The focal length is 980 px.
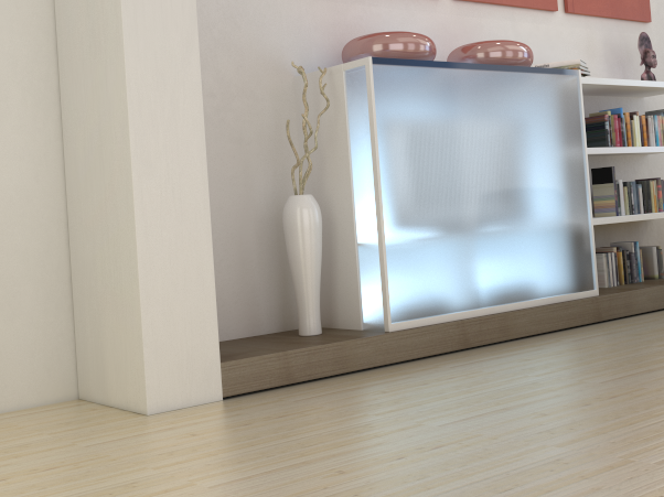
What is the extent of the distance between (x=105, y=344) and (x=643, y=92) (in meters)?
4.42

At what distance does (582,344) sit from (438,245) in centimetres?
92

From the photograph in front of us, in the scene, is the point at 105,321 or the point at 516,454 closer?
the point at 516,454

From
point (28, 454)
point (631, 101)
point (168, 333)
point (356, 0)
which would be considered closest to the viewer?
point (28, 454)

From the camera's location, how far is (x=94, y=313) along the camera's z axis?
451cm

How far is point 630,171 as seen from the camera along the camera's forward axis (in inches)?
285

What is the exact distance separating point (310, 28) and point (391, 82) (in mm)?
797

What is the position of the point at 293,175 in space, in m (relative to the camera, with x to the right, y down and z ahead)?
(-0.20, -0.38, 5.11)

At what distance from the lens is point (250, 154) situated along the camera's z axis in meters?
5.28

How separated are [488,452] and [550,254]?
111 inches

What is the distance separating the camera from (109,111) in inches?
167

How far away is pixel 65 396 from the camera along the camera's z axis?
4.69 meters

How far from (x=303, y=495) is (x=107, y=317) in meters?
1.93

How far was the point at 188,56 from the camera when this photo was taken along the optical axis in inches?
168

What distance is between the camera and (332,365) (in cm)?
469

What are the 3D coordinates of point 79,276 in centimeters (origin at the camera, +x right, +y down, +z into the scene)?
(-115, 12, 462)

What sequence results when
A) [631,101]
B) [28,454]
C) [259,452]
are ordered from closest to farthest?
1. [259,452]
2. [28,454]
3. [631,101]

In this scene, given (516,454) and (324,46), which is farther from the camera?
(324,46)

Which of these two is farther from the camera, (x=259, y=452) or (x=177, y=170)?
(x=177, y=170)

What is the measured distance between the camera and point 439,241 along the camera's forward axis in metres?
5.15

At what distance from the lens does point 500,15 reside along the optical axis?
21.1 feet

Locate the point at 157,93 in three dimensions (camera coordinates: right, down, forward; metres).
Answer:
(-0.74, -0.66, 4.18)

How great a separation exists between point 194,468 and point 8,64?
2.32m
